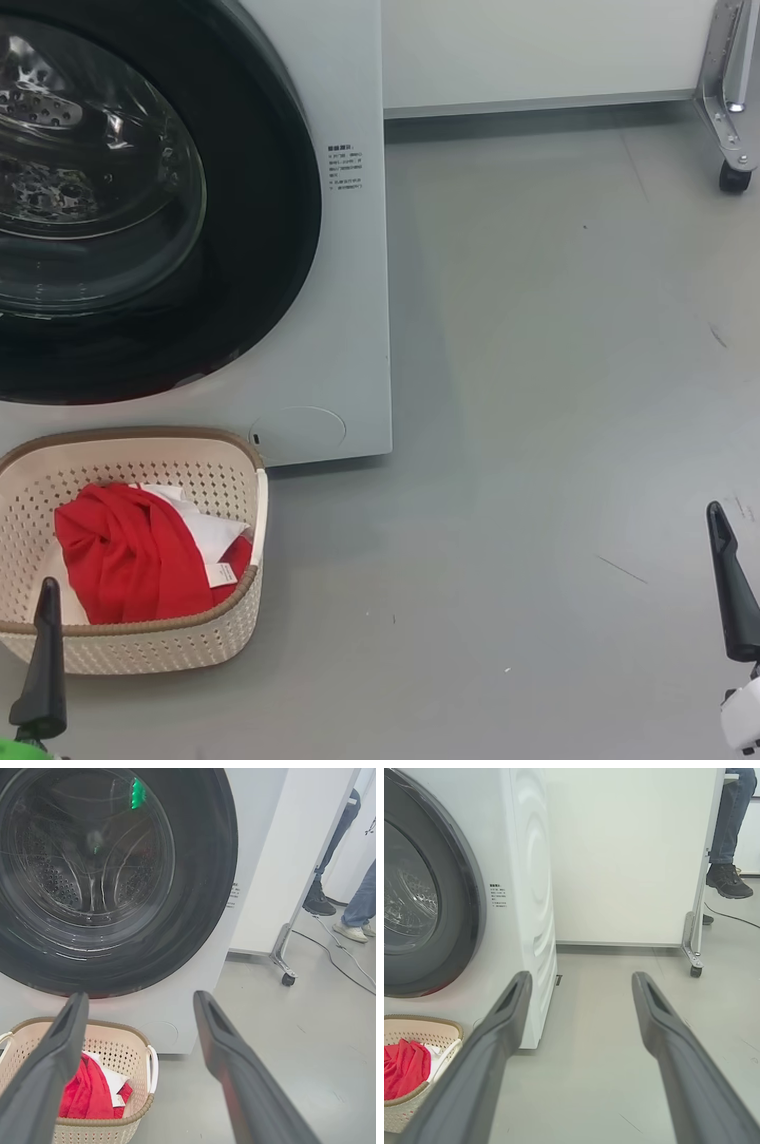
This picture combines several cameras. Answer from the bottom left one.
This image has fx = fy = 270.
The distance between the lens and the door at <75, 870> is 44 centimetres.
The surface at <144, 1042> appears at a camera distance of 50 centimetres.
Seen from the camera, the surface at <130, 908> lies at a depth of 48 centimetres.
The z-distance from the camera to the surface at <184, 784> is 37 centimetres.
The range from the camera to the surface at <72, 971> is 45 centimetres.
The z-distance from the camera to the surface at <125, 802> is 40 centimetres.
